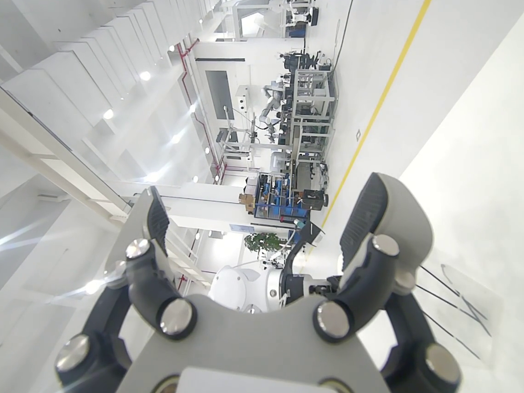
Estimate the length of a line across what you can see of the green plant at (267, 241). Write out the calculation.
Real size ≈ 114.7 cm
Edges: (244, 243), (282, 240)
Apparent size = √((282 − 244)² + (243 − 240)²) = 38 px
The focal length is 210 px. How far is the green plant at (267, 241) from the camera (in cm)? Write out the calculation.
Depth = focal length × real size / apparent size = 210 × 114.7 / 38 = 633.9 cm
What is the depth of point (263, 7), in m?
7.604
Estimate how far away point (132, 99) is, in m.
5.453
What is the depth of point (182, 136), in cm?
728.4
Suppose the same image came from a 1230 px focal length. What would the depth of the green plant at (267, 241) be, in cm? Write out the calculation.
Depth = focal length × real size / apparent size = 1230 × 114.7 / 38 = 3712.7 cm
